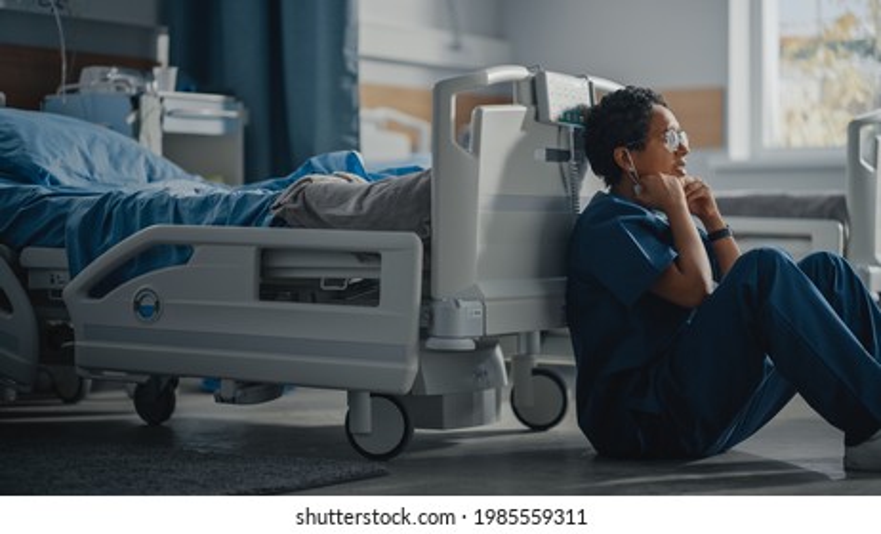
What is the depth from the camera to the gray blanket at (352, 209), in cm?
510.7
